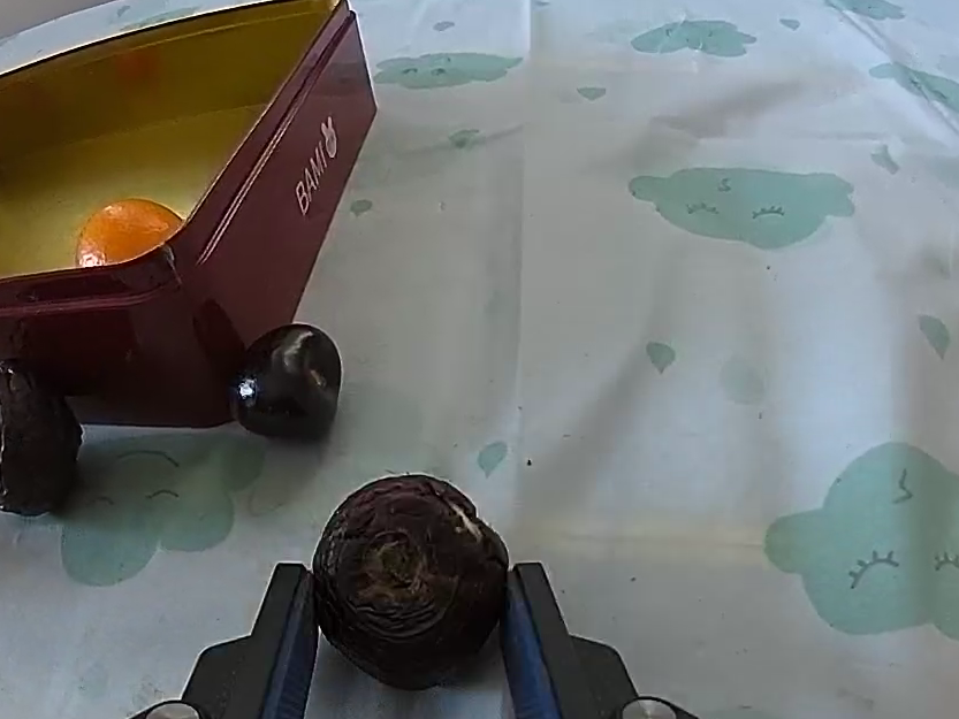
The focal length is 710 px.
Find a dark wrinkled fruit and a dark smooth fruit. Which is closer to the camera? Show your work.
Dark wrinkled fruit: pixel (409, 567), depth ≈ 11.1 cm
Dark smooth fruit: pixel (287, 385), depth ≈ 15.3 cm
Compare the depths: 11.1 < 15.3
Closer to the camera: dark wrinkled fruit
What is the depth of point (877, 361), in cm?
14.7
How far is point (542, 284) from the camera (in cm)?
18.4
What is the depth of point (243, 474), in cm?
16.2
